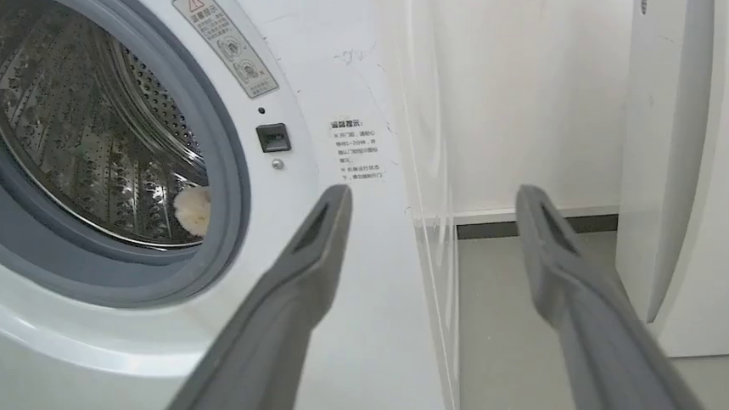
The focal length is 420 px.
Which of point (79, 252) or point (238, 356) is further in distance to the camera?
point (79, 252)

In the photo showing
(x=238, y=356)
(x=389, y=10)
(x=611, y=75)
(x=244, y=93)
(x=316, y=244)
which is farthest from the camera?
(x=611, y=75)

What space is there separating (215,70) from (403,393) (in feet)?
1.14

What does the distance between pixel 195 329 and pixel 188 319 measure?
1.5 centimetres

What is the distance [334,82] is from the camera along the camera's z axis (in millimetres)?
277

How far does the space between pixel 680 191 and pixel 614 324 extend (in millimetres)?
534

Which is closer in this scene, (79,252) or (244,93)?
(244,93)

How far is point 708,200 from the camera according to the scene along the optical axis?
42.2 centimetres

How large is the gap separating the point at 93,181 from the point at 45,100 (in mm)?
133

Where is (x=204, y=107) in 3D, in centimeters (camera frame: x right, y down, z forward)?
(-11.8, -7.3, 32.6)

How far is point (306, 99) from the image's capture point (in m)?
0.29

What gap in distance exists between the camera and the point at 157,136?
2.679ft

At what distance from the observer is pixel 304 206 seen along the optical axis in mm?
359

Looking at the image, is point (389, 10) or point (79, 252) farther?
point (79, 252)

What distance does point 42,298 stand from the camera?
0.50 meters

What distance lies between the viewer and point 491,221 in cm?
92.5

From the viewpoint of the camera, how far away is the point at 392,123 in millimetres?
283

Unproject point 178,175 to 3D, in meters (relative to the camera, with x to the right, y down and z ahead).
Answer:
(-0.324, -0.054, 0.784)

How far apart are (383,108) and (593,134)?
65.5cm

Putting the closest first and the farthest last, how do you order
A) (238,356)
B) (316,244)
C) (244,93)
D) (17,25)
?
1. (238,356)
2. (316,244)
3. (244,93)
4. (17,25)

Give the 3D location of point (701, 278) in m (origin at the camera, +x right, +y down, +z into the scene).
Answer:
(0.432, 0.097, 0.483)

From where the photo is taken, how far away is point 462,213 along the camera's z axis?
3.059ft

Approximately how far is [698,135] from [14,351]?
2.701ft
